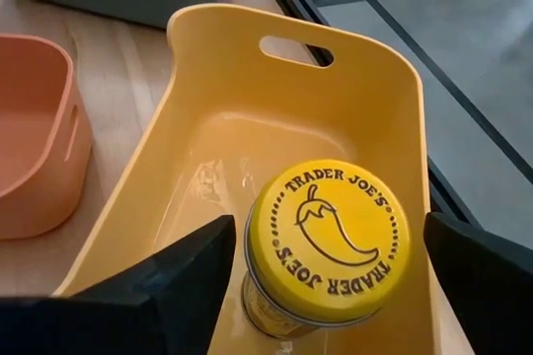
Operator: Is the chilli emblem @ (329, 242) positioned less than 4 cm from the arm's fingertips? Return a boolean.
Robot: true
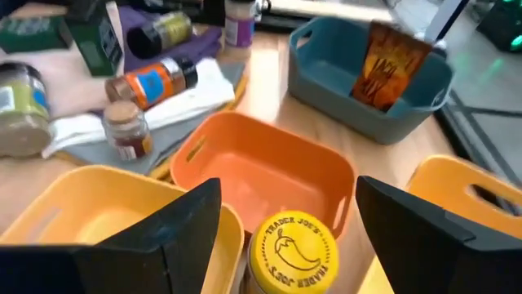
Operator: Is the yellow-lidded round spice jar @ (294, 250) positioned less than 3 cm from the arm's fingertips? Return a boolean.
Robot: false
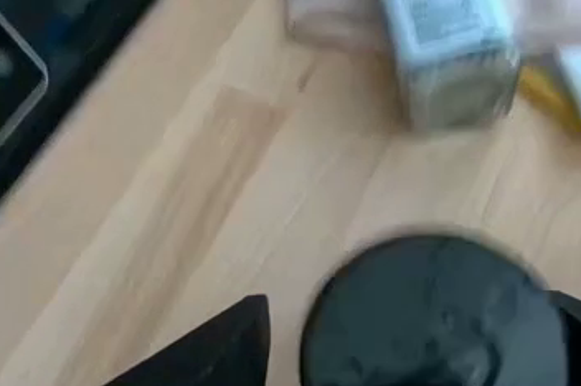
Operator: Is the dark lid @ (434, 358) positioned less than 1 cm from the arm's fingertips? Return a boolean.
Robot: false
